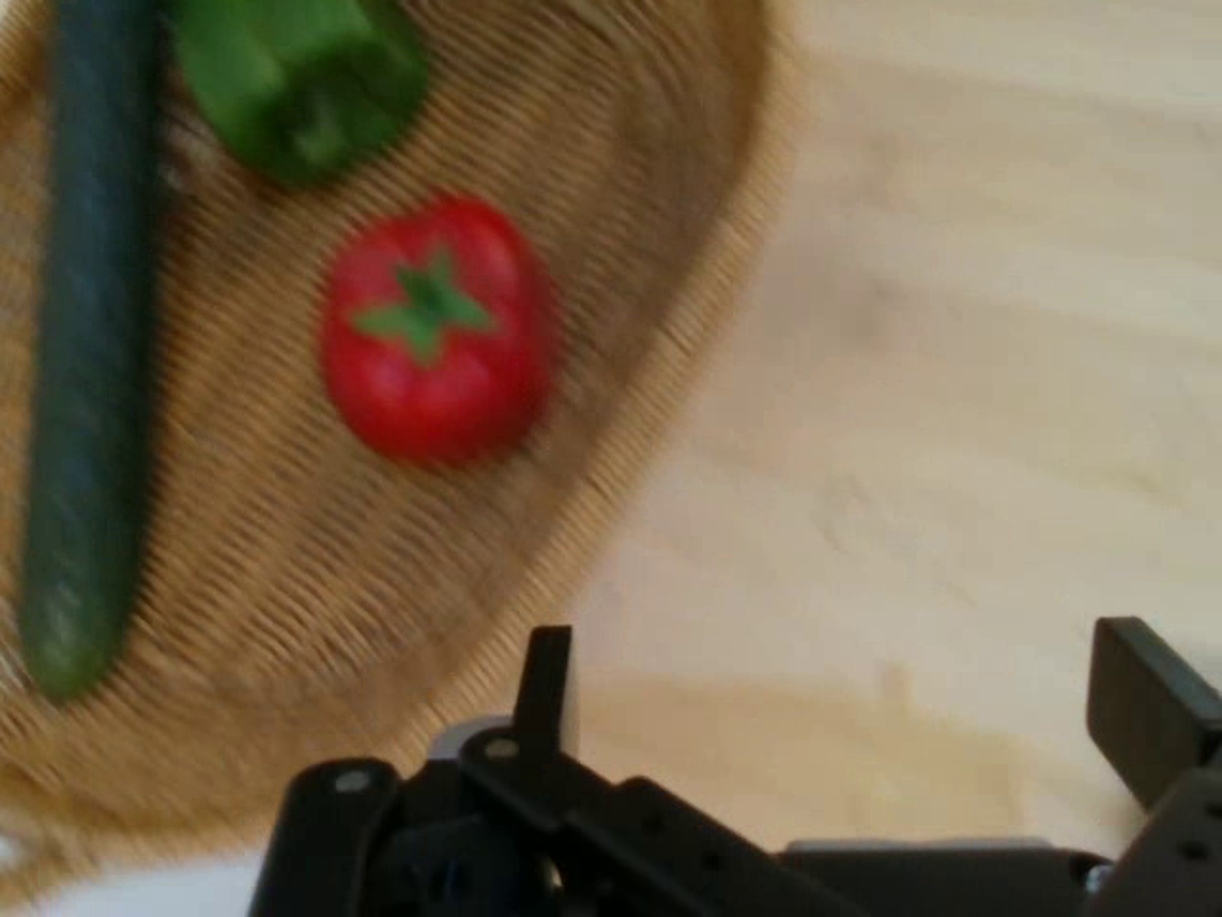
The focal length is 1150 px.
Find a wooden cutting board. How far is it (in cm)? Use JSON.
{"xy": [957, 383], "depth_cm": 35.5}
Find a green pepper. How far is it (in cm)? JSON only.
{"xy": [296, 77], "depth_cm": 36.2}
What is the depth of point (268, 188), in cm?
40.3
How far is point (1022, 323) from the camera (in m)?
0.354
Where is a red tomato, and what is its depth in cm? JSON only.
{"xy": [438, 329], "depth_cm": 33.4}
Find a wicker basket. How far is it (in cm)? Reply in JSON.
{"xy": [382, 572], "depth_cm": 36.9}
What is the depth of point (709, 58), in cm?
35.1
